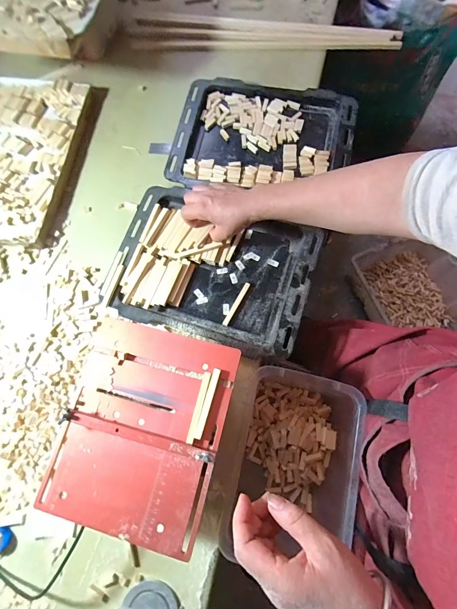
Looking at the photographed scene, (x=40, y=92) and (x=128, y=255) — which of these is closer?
(x=128, y=255)

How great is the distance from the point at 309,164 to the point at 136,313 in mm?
434

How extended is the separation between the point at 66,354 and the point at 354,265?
1.035m

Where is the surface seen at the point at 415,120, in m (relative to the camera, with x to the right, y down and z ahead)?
(0.790, -0.775, 1.269)

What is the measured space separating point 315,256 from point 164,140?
411 mm

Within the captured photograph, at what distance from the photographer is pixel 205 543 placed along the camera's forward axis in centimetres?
43.0

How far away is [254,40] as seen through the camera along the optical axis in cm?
69.9

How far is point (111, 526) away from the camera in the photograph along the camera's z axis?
339mm

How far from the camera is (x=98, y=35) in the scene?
736 millimetres

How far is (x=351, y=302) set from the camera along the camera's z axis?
1.169m

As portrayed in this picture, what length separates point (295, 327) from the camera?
19.44 inches

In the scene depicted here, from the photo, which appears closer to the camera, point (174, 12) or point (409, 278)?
point (174, 12)

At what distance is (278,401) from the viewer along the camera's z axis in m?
0.571

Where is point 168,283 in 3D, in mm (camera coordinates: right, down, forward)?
(-106, -37, 530)

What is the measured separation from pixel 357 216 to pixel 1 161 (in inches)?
28.89

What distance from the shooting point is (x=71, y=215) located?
1.980ft

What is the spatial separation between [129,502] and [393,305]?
1.113 metres

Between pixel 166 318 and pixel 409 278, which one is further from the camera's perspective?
pixel 409 278

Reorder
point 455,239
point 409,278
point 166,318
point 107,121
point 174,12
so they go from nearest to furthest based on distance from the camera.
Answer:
1. point 455,239
2. point 166,318
3. point 107,121
4. point 174,12
5. point 409,278

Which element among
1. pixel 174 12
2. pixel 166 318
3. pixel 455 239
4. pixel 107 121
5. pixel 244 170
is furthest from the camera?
pixel 174 12

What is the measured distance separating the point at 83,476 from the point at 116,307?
264mm

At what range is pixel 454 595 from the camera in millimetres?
209

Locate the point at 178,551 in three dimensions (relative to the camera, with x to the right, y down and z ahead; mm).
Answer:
(-56, 273, 331)
